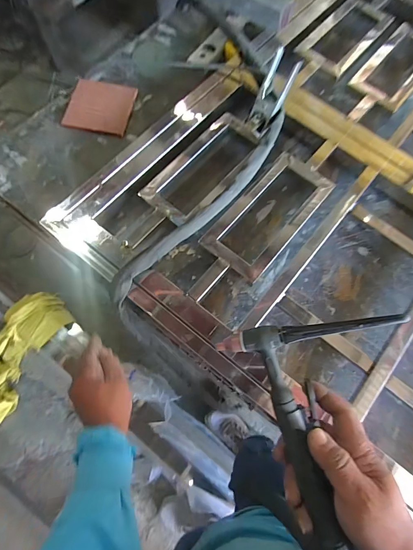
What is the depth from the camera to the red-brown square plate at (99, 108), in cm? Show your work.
Opposite edges: (68, 101), (131, 113)
Physical size parallel to the image plane ~ 14.7 cm
Apparent size = sqrt((131 - 68)**2 + (113 - 101)**2) = 64 px
Focal length ~ 320 px
Depth = focal length * physical size / apparent size = 320 * 14.7 / 64 = 73.5 cm
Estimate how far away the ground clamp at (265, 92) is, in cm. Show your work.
Opposite edges: (296, 62), (259, 138)
Physical size parallel to the image plane ~ 17.5 cm
Apparent size = sqrt((296 - 259)**2 + (138 - 62)**2) = 85 px
Depth = focal length * physical size / apparent size = 320 * 17.5 / 85 = 65.9 cm
